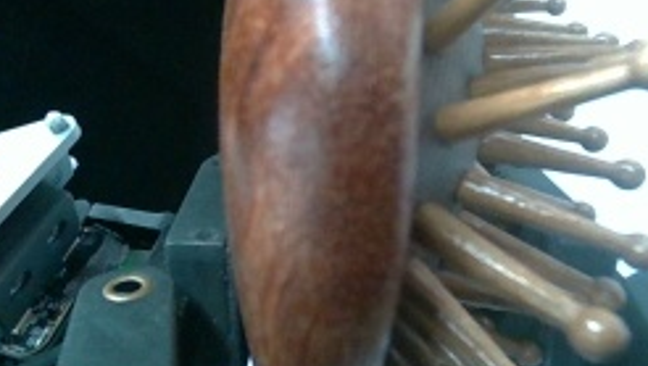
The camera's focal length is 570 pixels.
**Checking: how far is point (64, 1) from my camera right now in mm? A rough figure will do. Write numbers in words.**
one thousand thirty-eight millimetres

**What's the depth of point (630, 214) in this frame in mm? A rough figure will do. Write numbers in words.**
two hundred forty-two millimetres

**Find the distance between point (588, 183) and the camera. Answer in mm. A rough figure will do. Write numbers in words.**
two hundred sixty-four millimetres

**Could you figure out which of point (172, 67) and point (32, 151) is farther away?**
point (172, 67)

